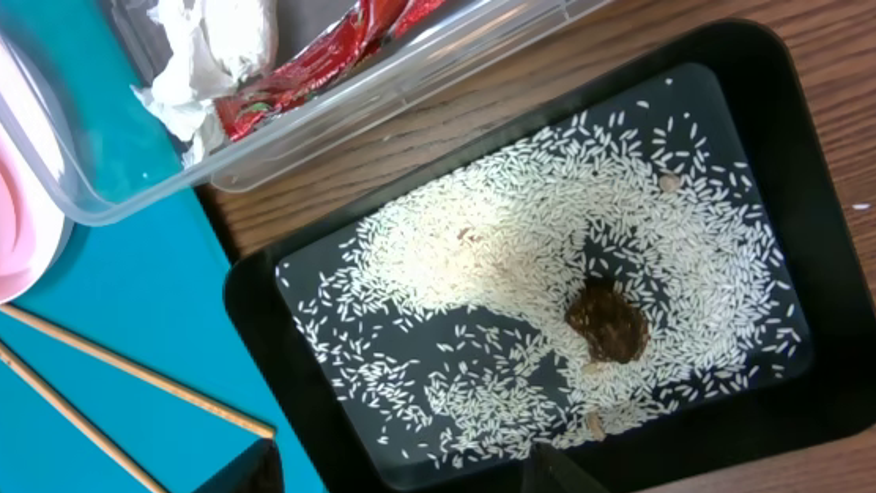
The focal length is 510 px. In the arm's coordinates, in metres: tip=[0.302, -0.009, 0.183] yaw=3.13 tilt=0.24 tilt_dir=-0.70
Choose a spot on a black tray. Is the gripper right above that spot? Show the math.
Black tray: at (780, 418)
Where the gripper would land: (468, 251)
Gap right in the picture ≈ 0.160 m
Gap up in the picture ≈ -0.075 m
Picture right, in the arm's axes = (cos(yaw), sin(yaw)) = (cos(3.13), sin(3.13)) = (-1.000, 0.012)
Picture up, in the arm's axes = (-sin(yaw), cos(yaw)) = (-0.012, -1.000)
Move = gap right · picture right + gap up · picture up = 0.160 · (-1.000, 0.012) + (-0.075) · (-0.012, -1.000) = (-0.159, 0.077) m
New position = tip + move = (0.302, -0.009) + (-0.159, 0.077) = (0.143, 0.068) m
Length of the move = √((-0.159)² + 0.077²) = 0.177 m
Lined up (within 0.02 m)? 0.177 ≥ 0.02, so no
